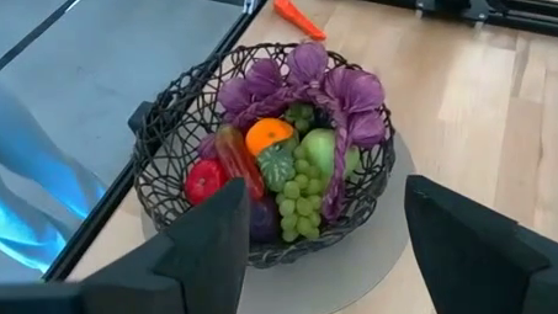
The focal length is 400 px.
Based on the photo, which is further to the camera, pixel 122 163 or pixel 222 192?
pixel 122 163

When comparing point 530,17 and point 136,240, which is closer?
point 136,240

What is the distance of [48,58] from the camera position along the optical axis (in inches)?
82.84

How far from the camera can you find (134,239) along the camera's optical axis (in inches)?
21.25

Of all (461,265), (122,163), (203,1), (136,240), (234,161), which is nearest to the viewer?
(461,265)

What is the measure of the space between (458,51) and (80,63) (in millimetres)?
1962

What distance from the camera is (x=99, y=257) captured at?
531 mm

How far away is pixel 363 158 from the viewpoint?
532 millimetres

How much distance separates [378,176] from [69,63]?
6.855 feet

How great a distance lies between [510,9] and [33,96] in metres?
2.053

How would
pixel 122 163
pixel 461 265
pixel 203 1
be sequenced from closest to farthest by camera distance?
pixel 461 265 < pixel 122 163 < pixel 203 1

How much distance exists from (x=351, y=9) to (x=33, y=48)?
6.810 feet

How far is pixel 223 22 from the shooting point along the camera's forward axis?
7.016 feet

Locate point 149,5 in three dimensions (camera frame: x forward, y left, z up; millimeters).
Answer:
(2305, 765, 897)

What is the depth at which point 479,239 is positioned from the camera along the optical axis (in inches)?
2.75

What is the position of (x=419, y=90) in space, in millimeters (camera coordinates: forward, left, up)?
(625, -227, 108)

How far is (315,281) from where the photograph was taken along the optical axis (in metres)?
0.479

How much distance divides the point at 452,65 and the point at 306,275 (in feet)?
1.400

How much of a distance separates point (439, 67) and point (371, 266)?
14.40 inches

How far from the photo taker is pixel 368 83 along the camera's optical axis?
1.384 feet

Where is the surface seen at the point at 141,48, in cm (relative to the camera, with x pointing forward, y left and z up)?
(207.9, 72.8, 57.4)

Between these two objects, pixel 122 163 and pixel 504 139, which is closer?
pixel 504 139

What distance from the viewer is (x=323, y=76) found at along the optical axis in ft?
1.575
